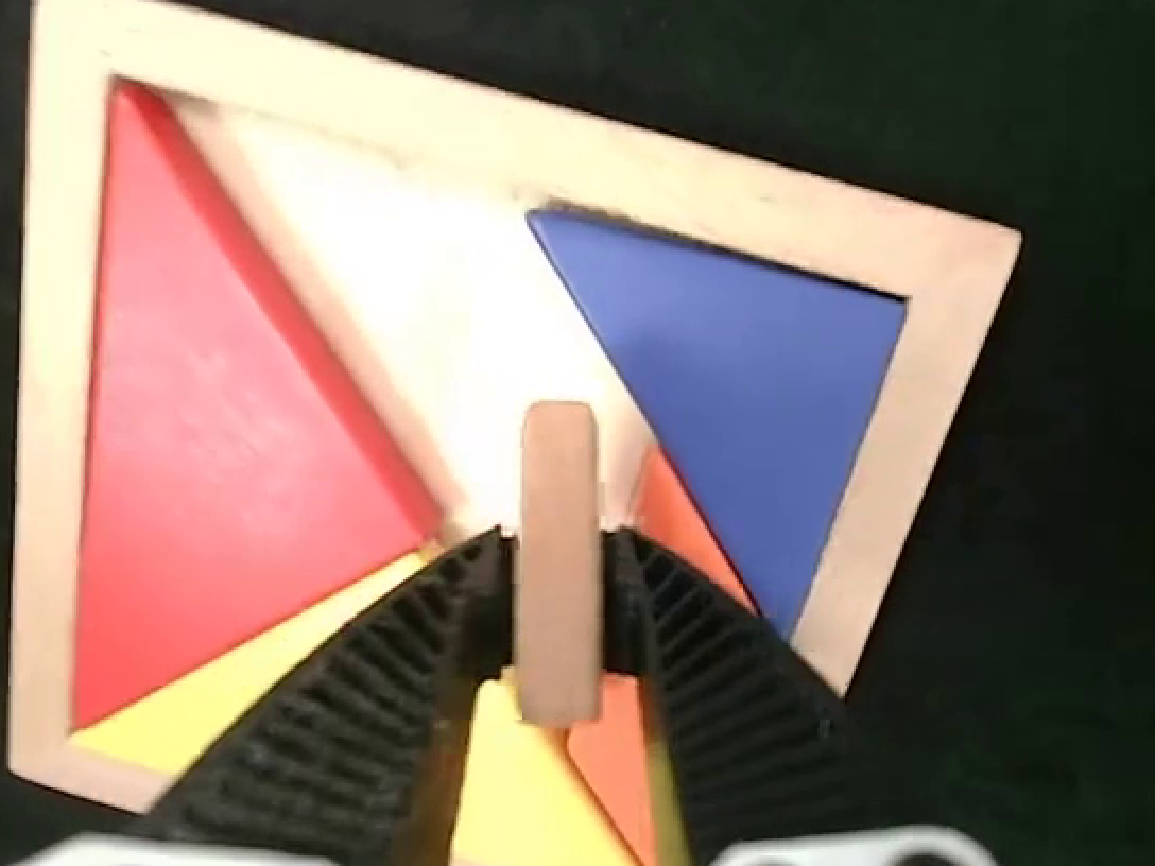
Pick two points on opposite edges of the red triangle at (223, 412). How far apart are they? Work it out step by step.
Actual size: about 4.1 cm
Edges: (92, 404), (378, 422)
Size in the image = sqrt((378 - 92)^2 + (422 - 404)^2) = 287 px
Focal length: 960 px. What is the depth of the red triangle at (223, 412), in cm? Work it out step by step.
Depth = focal length * actual size / size in the image = 960 * 4.1 / 287 = 13.7 cm
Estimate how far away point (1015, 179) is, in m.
0.120
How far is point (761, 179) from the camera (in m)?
0.121
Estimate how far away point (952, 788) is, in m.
0.146
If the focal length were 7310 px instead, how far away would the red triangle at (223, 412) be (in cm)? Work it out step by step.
Depth = focal length * actual size / size in the image = 7310 * 4.1 / 287 = 104.4 cm
